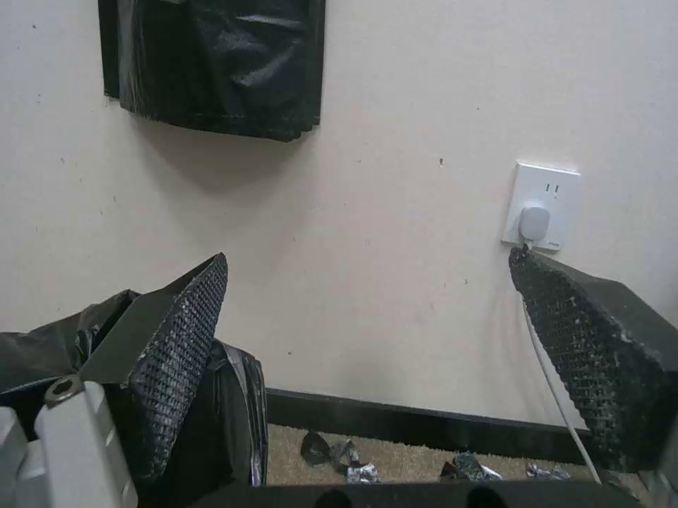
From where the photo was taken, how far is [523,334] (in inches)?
21.40

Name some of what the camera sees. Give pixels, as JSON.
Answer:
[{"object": "trash bag", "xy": [236, 408]}]

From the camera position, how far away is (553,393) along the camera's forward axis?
1.856 feet
